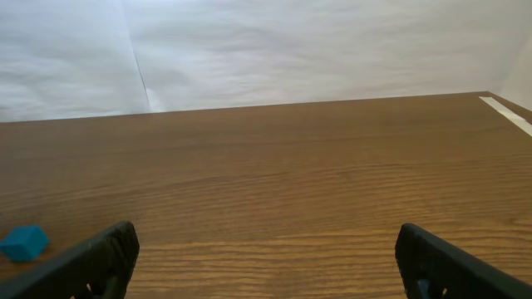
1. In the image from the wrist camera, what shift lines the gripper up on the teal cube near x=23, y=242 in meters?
left 0.262, down 0.149
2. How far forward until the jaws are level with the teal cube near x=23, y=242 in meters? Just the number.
0.131
